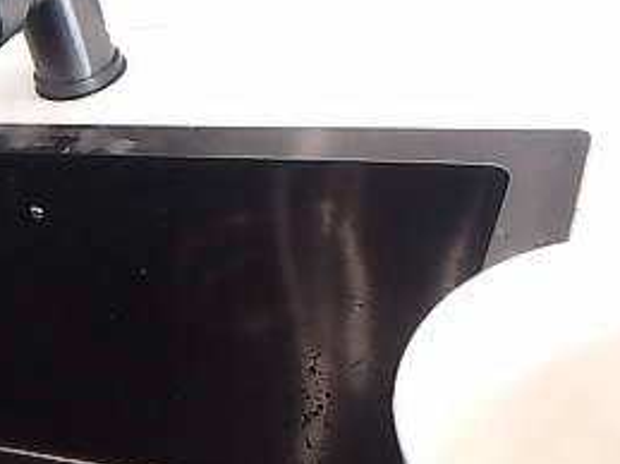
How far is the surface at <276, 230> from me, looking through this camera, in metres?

0.451 metres

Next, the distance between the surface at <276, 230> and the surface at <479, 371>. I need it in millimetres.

233 millimetres

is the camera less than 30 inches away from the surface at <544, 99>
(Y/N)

Y

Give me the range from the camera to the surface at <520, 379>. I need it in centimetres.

23.2 centimetres

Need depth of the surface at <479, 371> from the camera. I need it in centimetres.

22.5 centimetres

